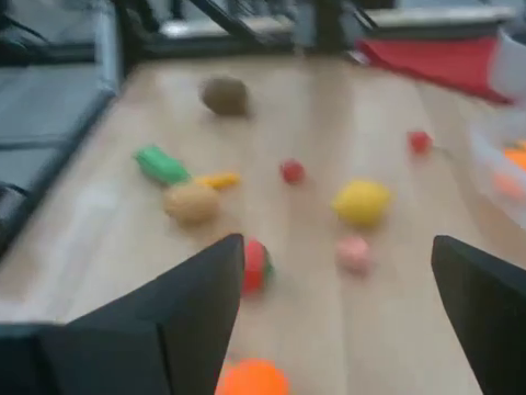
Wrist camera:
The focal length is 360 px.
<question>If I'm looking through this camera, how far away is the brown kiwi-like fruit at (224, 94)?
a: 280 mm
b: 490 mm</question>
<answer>b</answer>
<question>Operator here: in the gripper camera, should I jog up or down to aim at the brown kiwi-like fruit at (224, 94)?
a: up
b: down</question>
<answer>a</answer>
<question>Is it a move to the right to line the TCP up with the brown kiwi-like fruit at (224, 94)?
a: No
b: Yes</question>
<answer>a</answer>
